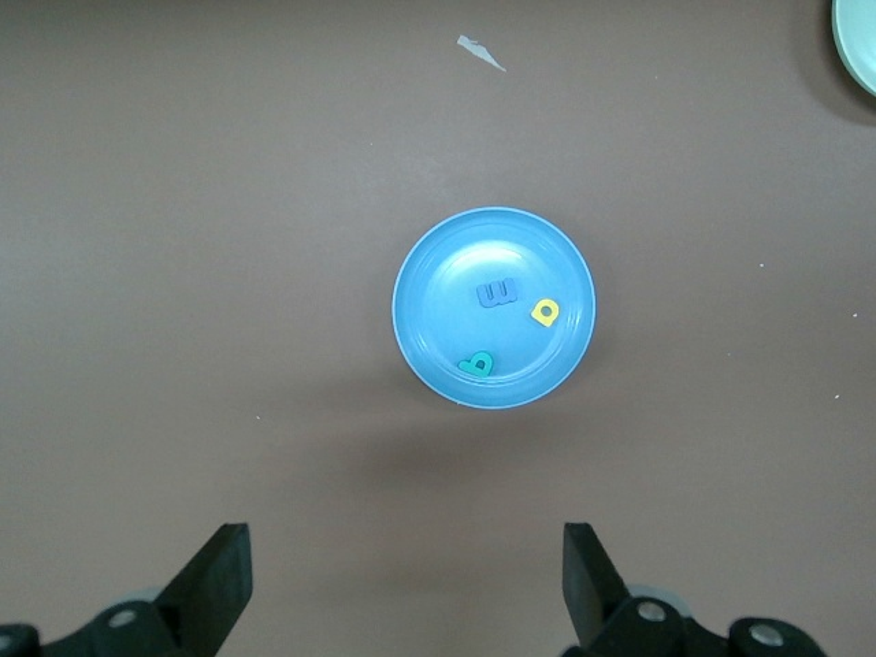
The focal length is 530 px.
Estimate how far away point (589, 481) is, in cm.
56.4
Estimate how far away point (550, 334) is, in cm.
53.6
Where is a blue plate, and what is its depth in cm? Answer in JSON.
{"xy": [494, 297], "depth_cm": 53.2}
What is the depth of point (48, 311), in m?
0.538
